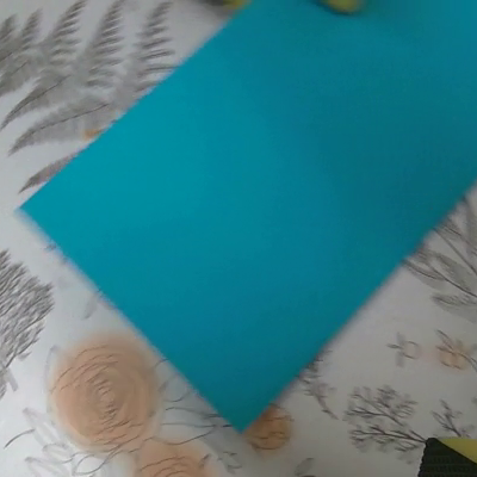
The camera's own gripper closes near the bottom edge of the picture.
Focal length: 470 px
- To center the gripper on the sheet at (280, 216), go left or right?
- right
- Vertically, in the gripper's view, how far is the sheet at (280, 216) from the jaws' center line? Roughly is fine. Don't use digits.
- three centimetres up
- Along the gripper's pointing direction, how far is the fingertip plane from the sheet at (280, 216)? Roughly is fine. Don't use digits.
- eight centimetres
